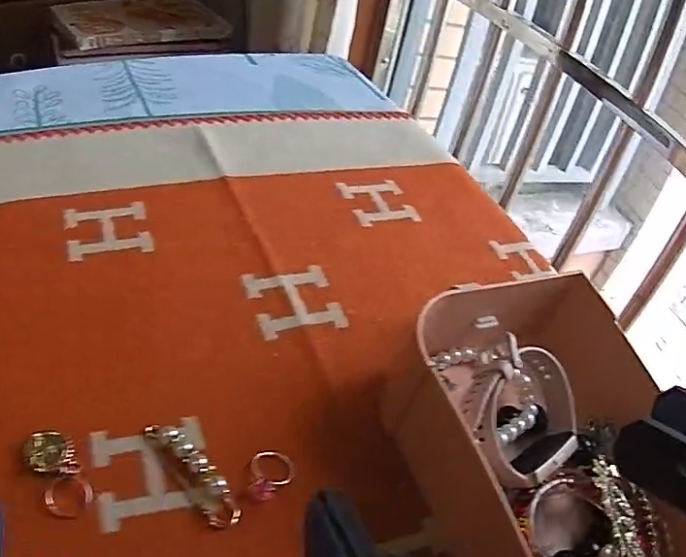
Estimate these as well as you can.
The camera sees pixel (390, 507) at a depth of 23.6 centimeters.
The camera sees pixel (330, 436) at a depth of 25.3 centimeters.
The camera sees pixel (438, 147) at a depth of 47.6 centimeters.
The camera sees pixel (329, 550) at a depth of 9.2 centimeters.
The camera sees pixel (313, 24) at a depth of 70.8 centimeters.
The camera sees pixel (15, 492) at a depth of 19.1 centimeters.
